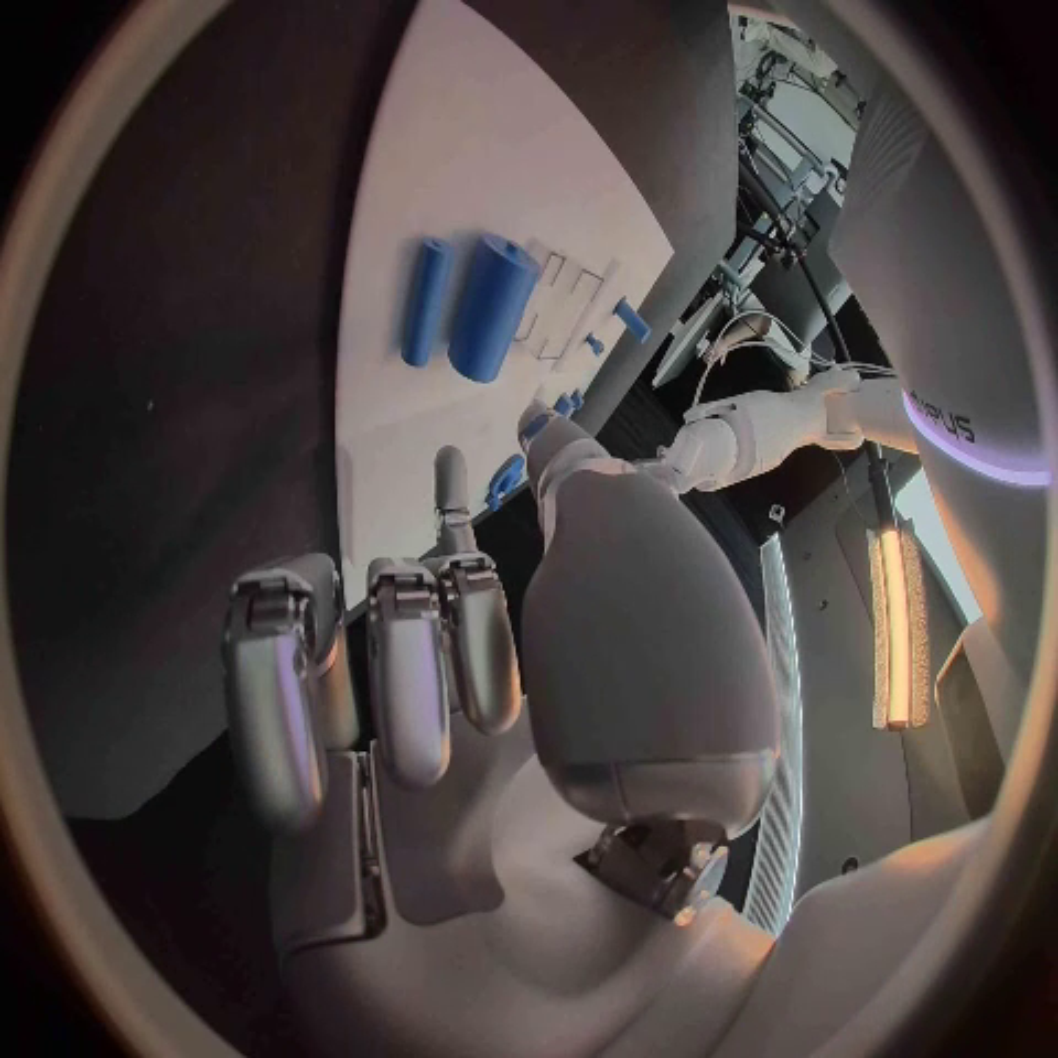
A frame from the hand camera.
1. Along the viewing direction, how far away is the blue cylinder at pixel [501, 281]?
11.7cm
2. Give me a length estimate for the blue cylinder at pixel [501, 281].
6.0cm
